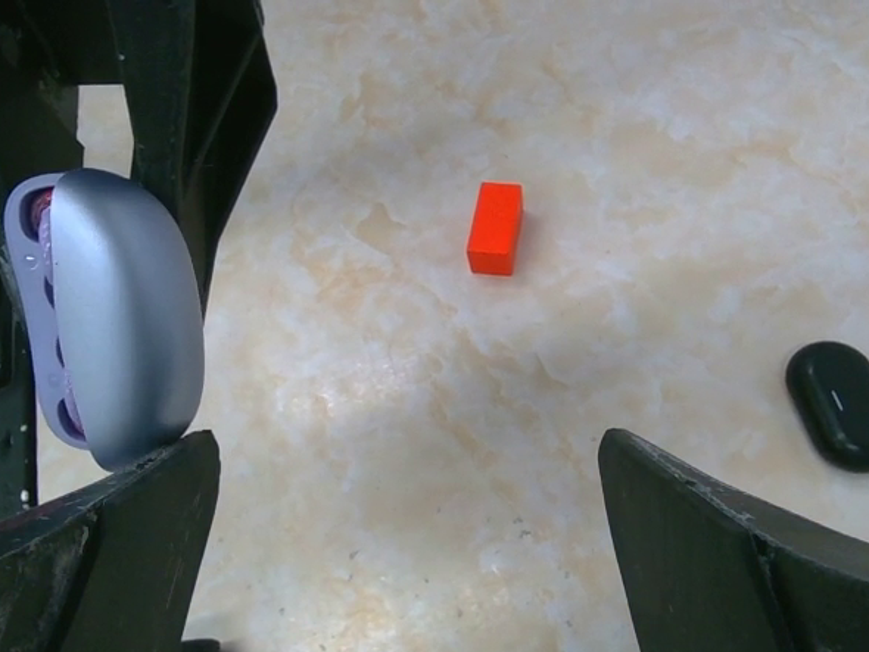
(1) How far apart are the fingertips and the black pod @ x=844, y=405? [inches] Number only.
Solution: 9.9
